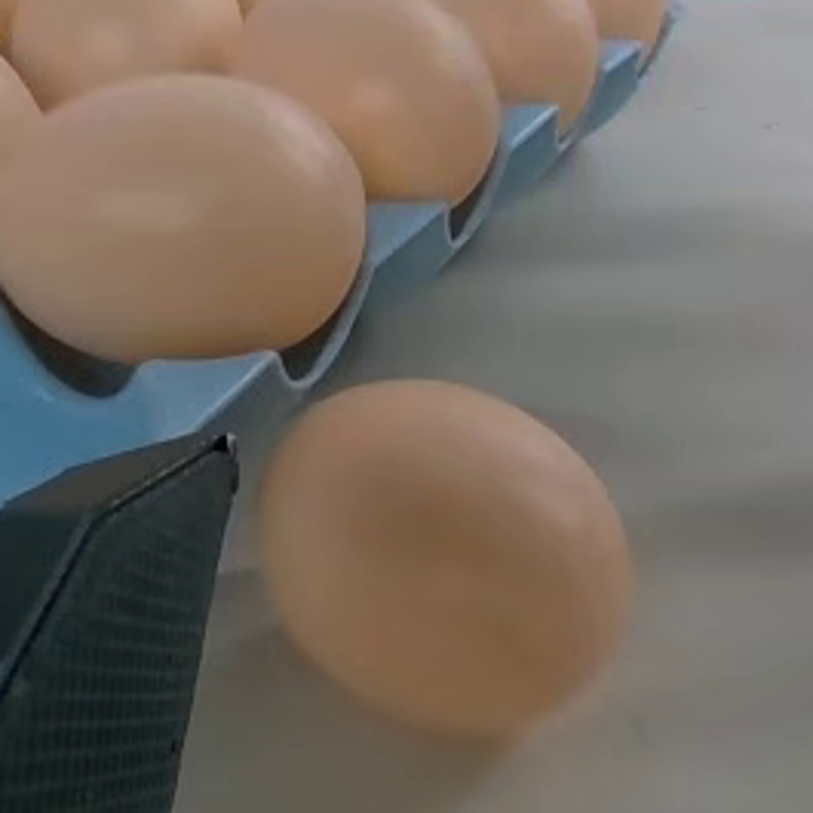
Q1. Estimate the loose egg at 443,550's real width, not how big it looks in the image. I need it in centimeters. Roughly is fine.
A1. ~5 cm

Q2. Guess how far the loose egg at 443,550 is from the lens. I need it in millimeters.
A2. ~140 mm

